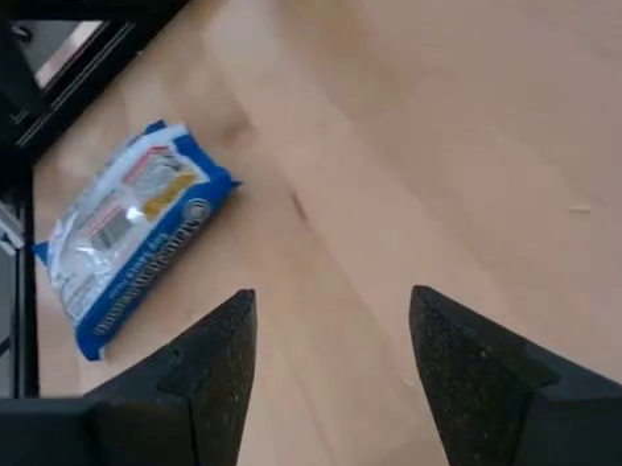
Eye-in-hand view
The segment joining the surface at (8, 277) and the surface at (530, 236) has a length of 40.3cm.
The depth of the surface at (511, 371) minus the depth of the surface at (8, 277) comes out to -29.9cm.
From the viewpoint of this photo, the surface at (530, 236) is 17.2cm away.
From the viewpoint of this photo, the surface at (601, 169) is 16.8cm away.
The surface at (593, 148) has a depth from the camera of 17.2cm.
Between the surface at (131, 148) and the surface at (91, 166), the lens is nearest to the surface at (131, 148).
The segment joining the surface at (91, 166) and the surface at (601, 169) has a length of 37.6cm.
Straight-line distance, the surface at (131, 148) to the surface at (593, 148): 25.6cm.
